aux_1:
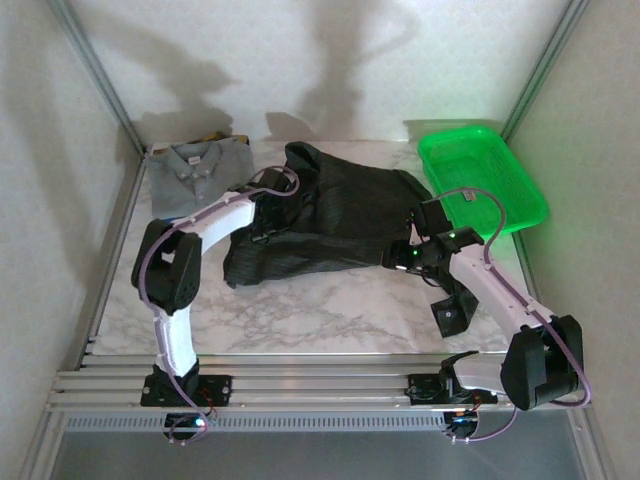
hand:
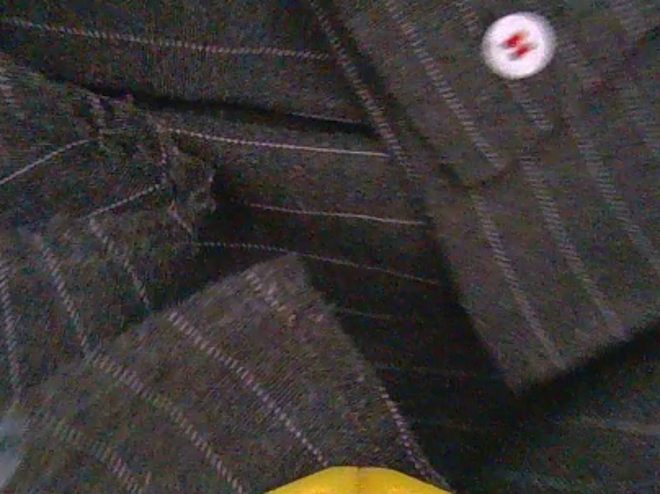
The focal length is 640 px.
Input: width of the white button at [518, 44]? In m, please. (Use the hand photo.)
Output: About 0.013 m.
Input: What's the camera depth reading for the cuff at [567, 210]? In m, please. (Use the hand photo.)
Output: About 0.113 m.
